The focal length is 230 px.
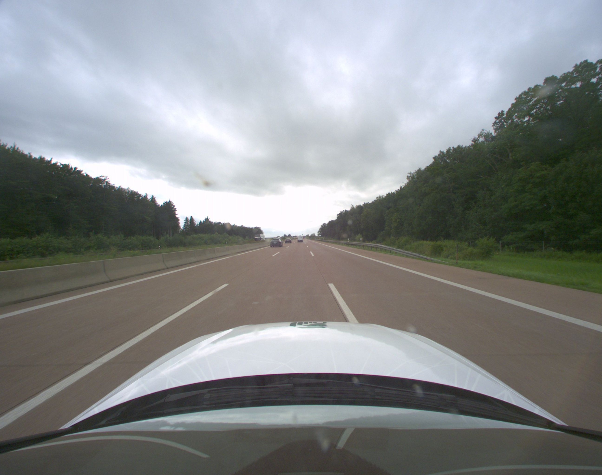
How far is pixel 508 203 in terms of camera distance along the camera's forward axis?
1245 inches

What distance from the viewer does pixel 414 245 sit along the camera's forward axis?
31.2 metres

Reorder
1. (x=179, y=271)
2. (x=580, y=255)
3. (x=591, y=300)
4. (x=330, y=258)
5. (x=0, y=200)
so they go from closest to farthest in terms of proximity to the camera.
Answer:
(x=591, y=300)
(x=179, y=271)
(x=330, y=258)
(x=580, y=255)
(x=0, y=200)

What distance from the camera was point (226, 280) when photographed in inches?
326

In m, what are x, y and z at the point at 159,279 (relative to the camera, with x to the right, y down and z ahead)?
(-5.55, 1.63, 8.61)

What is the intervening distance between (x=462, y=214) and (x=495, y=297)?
47419mm

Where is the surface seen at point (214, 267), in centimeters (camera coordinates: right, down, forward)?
(-495, 168, 1229)

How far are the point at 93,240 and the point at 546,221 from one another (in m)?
78.1

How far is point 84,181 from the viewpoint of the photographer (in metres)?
63.0

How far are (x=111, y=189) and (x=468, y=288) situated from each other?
96521 millimetres

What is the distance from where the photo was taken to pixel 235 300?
218 inches

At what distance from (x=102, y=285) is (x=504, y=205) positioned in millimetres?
40589

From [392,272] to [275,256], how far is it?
11.7 m

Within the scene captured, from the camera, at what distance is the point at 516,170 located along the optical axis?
32.8 metres

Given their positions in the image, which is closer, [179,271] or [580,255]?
[179,271]

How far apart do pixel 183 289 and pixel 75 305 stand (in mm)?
2344

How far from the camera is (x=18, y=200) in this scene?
163 ft

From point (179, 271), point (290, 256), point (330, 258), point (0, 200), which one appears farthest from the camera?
point (0, 200)

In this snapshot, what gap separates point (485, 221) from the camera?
117 ft

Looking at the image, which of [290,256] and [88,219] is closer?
[290,256]

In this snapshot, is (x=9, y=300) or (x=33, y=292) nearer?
(x=9, y=300)

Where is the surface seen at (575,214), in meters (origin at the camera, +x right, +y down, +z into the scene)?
(30.03, -2.36, 25.02)

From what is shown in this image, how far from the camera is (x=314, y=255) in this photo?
19.6 meters
